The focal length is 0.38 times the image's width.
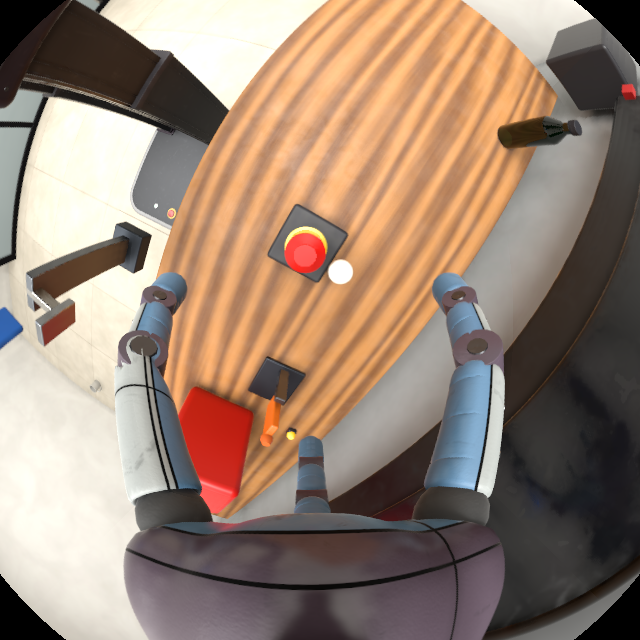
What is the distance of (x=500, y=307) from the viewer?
1.482 ft

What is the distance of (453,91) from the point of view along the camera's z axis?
30.9cm

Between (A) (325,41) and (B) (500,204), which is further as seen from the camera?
(B) (500,204)

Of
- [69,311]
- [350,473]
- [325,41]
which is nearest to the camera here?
[69,311]

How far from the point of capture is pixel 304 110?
1.132 ft

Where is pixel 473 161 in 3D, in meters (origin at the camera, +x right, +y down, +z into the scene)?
(0.334, -0.345, 0.385)

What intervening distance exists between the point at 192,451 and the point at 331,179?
25.13 inches

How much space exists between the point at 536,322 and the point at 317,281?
402 mm

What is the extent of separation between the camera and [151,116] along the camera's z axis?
279mm

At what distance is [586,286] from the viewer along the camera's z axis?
19.2 cm

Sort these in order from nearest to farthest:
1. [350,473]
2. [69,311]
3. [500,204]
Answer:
[69,311] < [500,204] < [350,473]

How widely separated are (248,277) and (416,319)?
0.39m

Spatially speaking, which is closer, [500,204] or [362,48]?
[362,48]

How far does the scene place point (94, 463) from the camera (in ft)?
4.13

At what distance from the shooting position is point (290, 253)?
38.9 centimetres

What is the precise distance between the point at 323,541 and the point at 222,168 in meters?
0.52

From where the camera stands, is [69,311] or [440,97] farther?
[440,97]

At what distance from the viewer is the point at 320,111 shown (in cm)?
34.7

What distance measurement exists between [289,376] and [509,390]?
47.8cm

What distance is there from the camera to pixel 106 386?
64.85 inches

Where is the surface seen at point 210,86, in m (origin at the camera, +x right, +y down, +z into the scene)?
(-0.573, -1.222, 0.780)

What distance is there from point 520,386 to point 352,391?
1.467 feet

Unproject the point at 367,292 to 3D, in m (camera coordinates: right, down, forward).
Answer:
(0.102, -0.059, 0.518)
